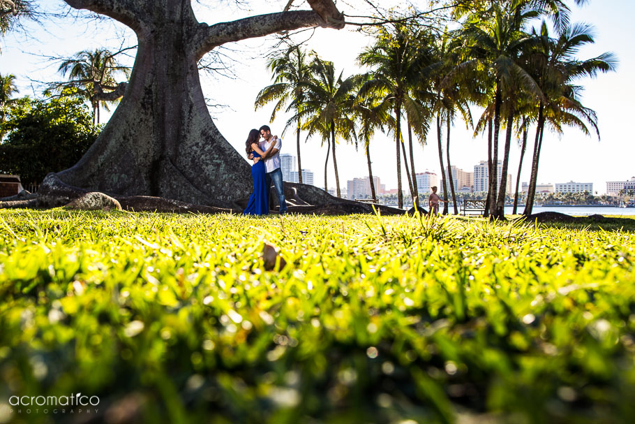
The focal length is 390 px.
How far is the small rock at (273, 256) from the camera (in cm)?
205.5
